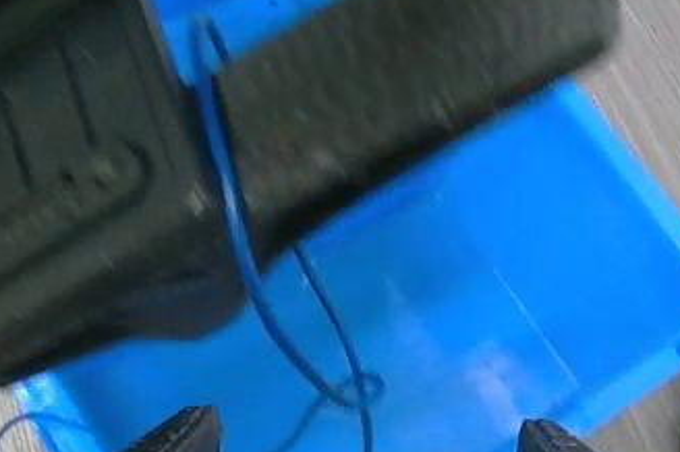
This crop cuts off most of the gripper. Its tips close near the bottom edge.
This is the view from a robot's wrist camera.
Quick one: lateral offset from the jaws to the blue bin at pixel 527,278 in centimetres? -> 7.3cm to the right.
How far ahead along the tool axis is the blue bin at pixel 527,278 from the TCP in centimetres? -> 19.3cm.
